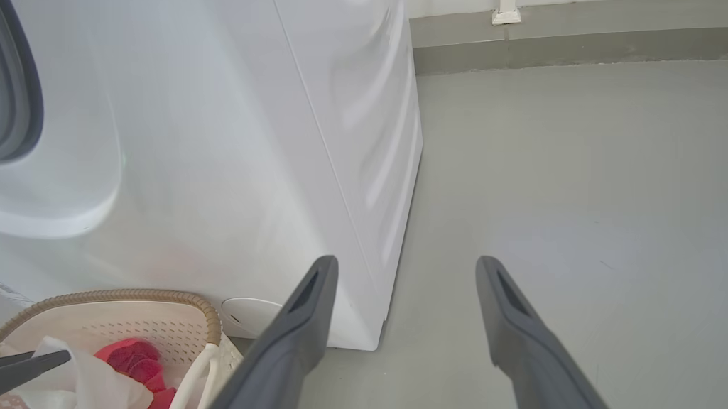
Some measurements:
Point (49,269) sits 40.2 centimeters from the camera.
Of point (367,31) and point (127,12), the one sitting further away is point (367,31).
In this image, point (592,216) is behind point (386,42) by roughly 7.8 centimeters.
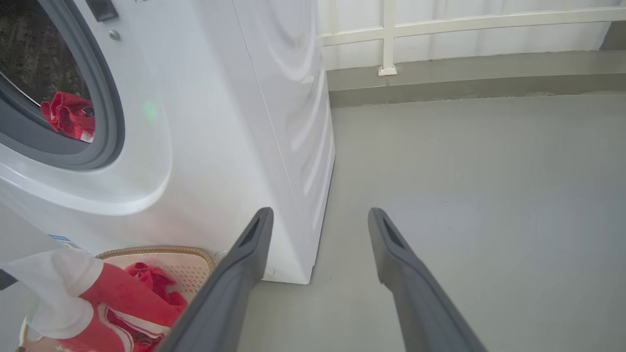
Point (191,26) sits 16.2 centimeters from the camera.
Of point (182,13) and point (453,245), the one sitting further away is point (453,245).
In this image, point (396,17) is behind point (561,188) by roughly 33.5 centimeters.
